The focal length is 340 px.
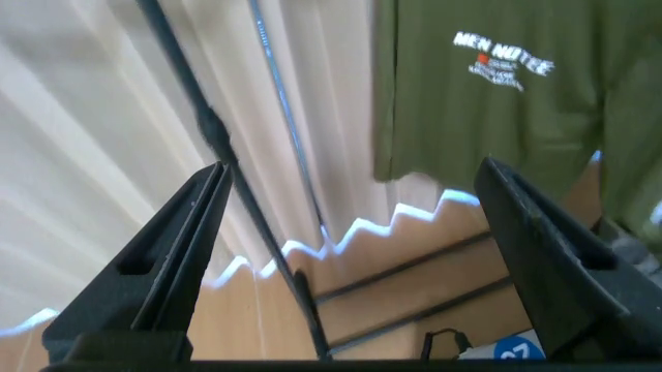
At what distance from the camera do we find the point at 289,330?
1.060m

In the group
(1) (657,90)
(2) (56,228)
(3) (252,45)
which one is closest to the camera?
(1) (657,90)

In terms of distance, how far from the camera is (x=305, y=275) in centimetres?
115.2

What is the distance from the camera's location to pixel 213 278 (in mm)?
1170

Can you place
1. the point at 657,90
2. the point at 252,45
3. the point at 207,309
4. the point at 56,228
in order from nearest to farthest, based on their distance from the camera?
1. the point at 657,90
2. the point at 252,45
3. the point at 56,228
4. the point at 207,309

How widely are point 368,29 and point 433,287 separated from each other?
809 millimetres

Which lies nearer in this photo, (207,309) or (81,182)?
(81,182)

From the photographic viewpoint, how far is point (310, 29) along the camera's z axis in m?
0.589

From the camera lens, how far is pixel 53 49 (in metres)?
0.512

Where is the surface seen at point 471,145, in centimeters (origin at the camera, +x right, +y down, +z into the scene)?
(24.6, -7.1, 57.1)

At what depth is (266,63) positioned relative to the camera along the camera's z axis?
0.595 m

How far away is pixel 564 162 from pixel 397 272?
2.285ft

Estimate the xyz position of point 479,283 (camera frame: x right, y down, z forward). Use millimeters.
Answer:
(483, 308, 1057)

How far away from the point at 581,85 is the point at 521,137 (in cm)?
11.2

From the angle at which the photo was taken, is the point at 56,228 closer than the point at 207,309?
Yes

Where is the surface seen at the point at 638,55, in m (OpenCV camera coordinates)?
(0.338, -0.142, 0.361)

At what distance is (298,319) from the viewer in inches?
42.28

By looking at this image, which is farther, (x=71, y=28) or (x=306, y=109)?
(x=306, y=109)

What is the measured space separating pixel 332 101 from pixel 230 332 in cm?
81.8

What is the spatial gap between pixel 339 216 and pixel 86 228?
2.219ft

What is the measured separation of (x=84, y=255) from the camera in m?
0.933

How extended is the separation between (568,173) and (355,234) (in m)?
0.765

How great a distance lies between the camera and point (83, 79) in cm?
55.5
